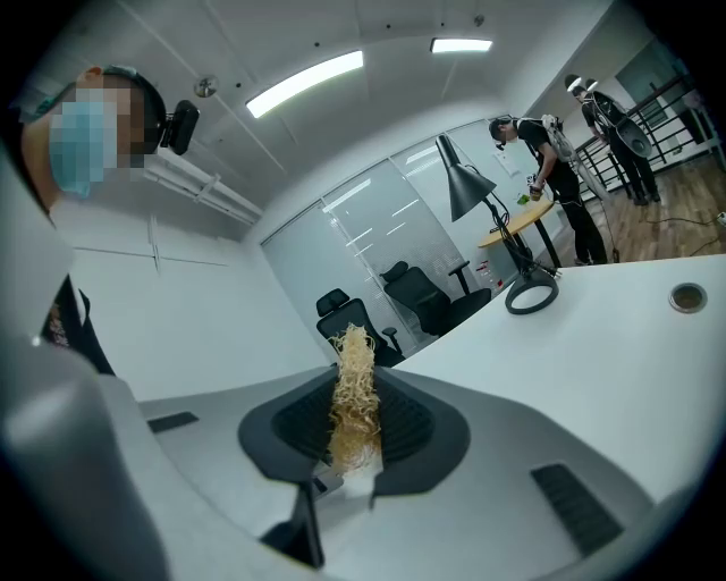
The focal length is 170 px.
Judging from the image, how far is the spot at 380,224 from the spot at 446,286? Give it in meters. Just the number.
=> 1.14
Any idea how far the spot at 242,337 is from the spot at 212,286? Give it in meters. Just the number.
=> 0.61
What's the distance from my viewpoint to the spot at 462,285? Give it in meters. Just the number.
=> 1.50
